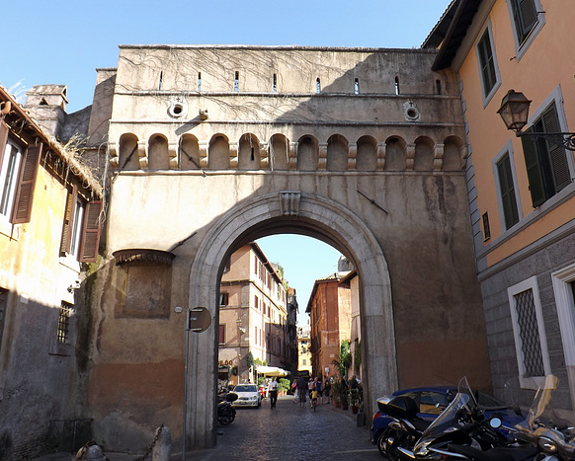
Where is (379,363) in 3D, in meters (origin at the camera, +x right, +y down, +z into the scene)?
(2.06, 2.97, 11.00)

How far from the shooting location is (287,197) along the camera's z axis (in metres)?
12.0

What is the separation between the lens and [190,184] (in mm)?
12104

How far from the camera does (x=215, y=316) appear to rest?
11454 mm

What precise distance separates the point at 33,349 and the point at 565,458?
28.3 ft

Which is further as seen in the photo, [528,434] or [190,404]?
[190,404]

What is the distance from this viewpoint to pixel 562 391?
7.95m

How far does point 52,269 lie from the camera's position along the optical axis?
9.90 m

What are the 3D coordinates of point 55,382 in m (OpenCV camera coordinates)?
(-4.69, 3.08, 10.02)

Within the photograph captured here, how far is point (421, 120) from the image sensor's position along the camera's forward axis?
40.7 ft

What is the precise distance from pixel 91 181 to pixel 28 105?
353 cm

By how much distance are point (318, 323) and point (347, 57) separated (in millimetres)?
34384

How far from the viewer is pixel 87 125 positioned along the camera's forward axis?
1289 centimetres

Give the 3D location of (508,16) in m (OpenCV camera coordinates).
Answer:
(4.35, -4.23, 9.60)

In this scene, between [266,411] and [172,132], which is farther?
[266,411]

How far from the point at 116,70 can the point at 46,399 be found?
8346mm

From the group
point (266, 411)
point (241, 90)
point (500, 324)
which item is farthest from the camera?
point (266, 411)

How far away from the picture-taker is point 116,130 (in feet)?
39.4

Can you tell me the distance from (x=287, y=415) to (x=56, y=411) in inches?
451

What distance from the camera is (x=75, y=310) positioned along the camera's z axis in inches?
435

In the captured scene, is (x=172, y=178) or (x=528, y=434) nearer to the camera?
(x=528, y=434)

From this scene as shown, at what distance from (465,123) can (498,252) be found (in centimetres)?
367

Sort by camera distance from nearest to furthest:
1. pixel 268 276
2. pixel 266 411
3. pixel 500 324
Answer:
pixel 500 324 < pixel 266 411 < pixel 268 276
